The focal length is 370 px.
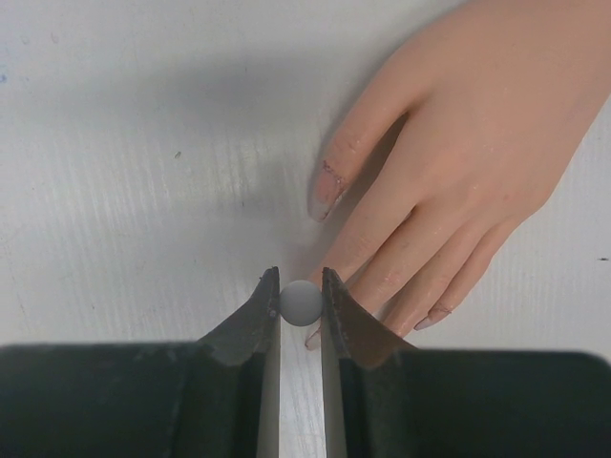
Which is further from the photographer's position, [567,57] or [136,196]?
[136,196]

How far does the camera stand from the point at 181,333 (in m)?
0.183

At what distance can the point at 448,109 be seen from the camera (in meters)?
0.134

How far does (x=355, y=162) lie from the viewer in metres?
0.151

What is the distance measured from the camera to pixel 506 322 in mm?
190

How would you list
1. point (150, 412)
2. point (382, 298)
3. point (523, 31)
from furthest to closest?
point (382, 298) > point (523, 31) > point (150, 412)

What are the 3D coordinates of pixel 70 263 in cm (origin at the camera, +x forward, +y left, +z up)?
(17.4, 11.1, -1.4)

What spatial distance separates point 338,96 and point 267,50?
0.036m

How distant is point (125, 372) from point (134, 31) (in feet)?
0.545

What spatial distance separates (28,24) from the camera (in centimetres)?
15.3

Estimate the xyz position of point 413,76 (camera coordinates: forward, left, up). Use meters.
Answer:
(0.138, -0.040, 0.059)

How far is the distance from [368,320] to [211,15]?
0.460 ft

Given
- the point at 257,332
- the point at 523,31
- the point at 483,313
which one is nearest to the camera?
the point at 257,332

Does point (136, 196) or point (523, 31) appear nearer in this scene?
point (523, 31)

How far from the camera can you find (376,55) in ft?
0.528

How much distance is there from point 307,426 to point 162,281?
0.108m

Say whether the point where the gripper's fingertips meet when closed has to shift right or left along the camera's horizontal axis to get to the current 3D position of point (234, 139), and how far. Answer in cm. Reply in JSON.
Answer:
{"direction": "left", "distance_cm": 3.1}

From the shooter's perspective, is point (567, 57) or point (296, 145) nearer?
point (567, 57)

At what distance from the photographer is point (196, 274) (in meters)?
0.178

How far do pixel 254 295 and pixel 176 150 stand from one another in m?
0.088

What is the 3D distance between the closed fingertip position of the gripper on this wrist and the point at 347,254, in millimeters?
21

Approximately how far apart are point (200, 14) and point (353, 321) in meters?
0.141

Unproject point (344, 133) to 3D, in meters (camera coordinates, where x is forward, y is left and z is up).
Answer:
(0.149, -0.015, 0.041)

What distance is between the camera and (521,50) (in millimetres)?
129

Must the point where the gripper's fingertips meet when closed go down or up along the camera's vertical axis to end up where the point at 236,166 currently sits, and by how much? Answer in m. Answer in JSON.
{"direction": "up", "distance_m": 0.048}

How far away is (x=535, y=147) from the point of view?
0.137 metres

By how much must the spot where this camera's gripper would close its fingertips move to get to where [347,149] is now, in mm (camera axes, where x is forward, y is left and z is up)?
(0, -18, 52)
